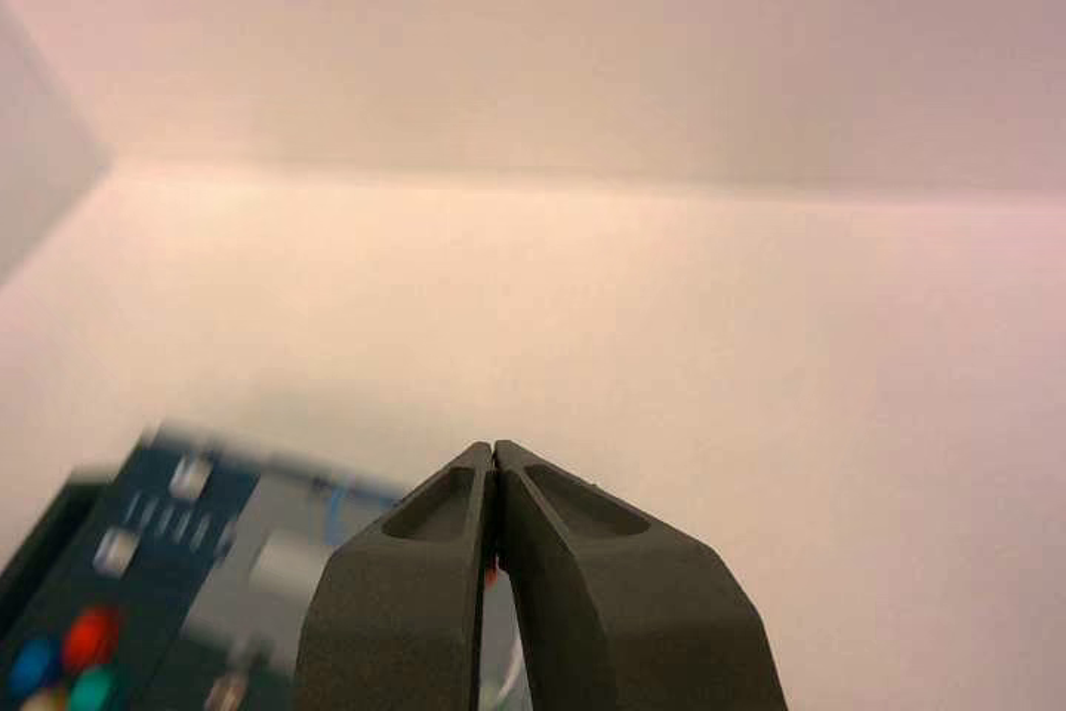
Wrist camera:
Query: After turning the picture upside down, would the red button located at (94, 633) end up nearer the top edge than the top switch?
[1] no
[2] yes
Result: 2
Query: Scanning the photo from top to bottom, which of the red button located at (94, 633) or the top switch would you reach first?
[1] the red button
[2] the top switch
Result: 2
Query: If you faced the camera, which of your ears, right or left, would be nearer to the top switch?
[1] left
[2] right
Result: 2
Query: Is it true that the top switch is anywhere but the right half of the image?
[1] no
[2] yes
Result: 2
